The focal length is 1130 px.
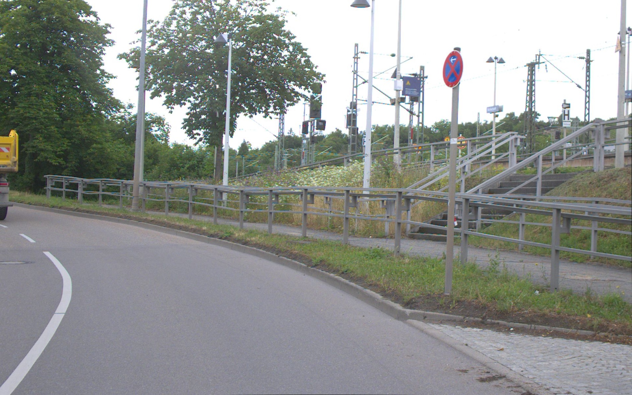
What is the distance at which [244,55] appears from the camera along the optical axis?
40931 millimetres

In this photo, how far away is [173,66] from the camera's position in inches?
1663

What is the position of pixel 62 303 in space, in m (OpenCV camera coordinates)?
(-3.08, 1.34, 13.83)

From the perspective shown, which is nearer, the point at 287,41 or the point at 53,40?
the point at 287,41

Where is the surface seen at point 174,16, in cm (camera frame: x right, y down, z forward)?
(-525, -663, 4261)

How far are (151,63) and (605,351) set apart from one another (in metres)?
34.3

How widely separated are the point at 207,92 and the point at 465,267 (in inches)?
1221

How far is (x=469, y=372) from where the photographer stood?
9181 mm

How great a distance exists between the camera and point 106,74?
5577 centimetres

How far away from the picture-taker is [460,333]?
36.9ft

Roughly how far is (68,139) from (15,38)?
205 inches

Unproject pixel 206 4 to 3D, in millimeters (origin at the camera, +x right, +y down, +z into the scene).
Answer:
(-4072, -7143, 42960)

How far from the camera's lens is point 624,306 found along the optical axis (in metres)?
11.6

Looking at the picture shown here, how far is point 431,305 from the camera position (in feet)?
40.1

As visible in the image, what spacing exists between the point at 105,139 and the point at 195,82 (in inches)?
522

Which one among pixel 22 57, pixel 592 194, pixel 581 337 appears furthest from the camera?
pixel 22 57

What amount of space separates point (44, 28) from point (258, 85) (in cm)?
1544

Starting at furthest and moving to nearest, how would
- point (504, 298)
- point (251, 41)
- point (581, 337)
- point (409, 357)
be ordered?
point (251, 41)
point (504, 298)
point (581, 337)
point (409, 357)

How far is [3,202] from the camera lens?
32.9 meters

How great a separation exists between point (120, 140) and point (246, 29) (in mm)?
19682

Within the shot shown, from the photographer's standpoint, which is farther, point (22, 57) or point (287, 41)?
point (22, 57)

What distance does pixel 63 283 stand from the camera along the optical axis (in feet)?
53.0

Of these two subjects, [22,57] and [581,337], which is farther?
[22,57]
